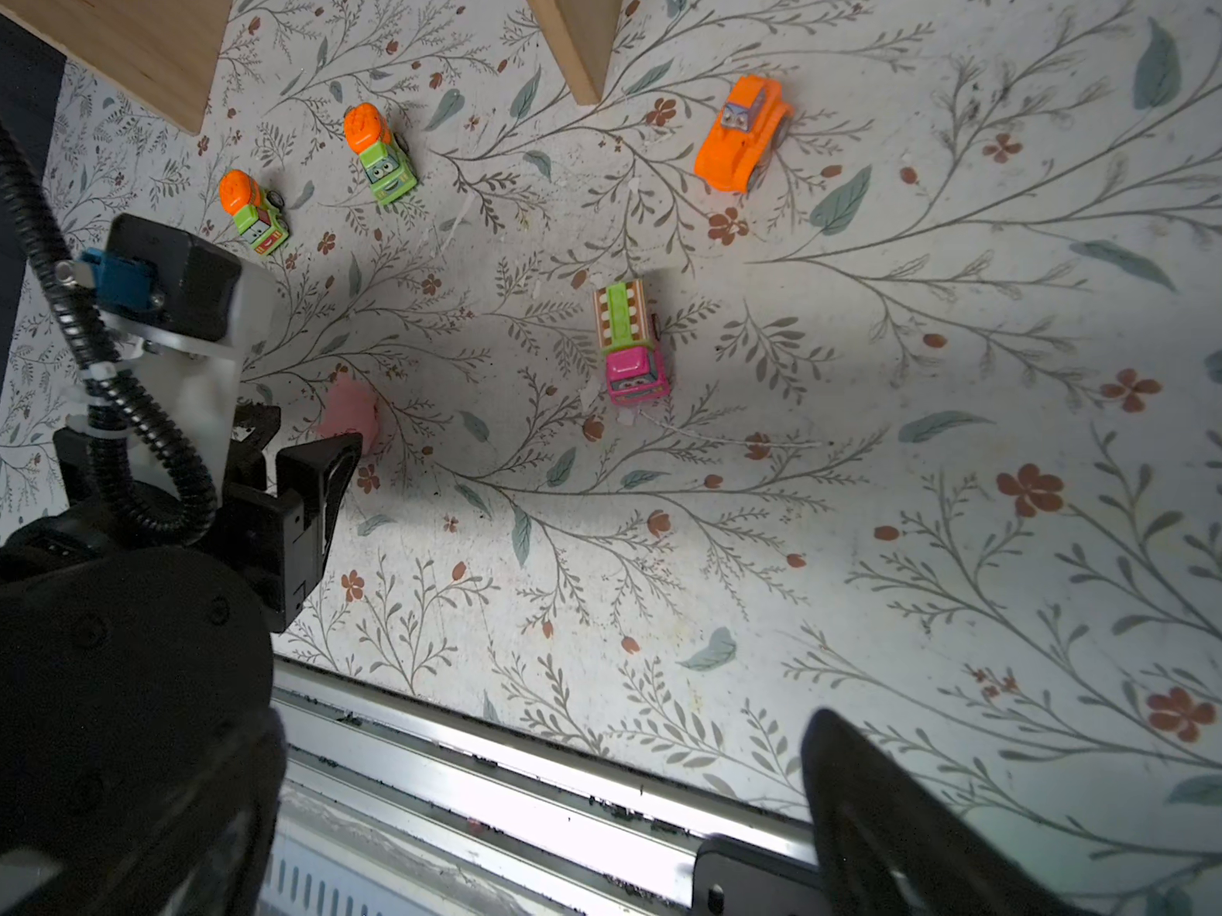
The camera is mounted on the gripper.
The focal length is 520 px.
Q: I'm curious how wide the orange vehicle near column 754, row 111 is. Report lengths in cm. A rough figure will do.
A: Maybe 3 centimeters.
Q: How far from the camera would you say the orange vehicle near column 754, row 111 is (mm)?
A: Roughly 233 millimeters.
